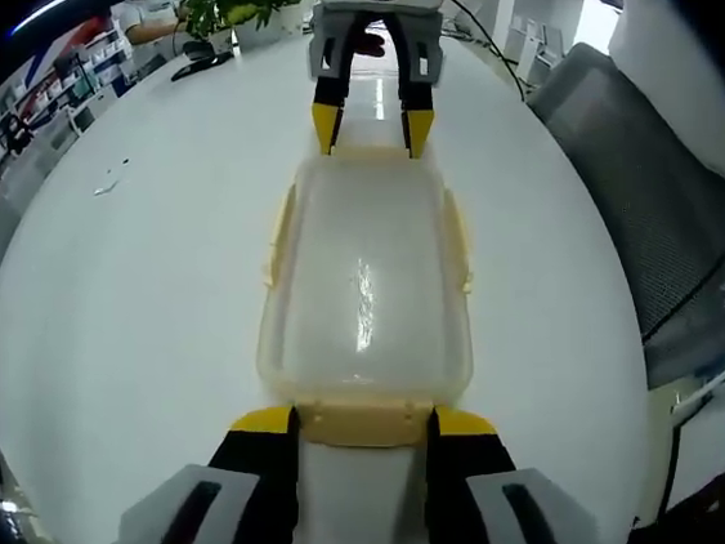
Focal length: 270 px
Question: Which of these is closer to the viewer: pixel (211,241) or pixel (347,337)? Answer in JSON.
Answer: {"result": "pixel (347,337)"}

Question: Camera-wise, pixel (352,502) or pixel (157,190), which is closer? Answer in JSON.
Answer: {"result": "pixel (352,502)"}

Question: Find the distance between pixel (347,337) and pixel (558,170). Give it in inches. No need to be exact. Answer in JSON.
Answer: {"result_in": 11}

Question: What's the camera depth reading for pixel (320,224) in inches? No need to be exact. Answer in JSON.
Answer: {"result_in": 7}

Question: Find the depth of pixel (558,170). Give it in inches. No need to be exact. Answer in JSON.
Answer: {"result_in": 9}

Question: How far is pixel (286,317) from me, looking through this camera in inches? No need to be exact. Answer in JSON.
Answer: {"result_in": 5}

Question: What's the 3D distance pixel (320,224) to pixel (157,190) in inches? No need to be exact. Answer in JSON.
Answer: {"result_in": 8}

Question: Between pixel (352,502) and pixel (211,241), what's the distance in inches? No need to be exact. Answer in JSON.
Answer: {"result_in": 7}

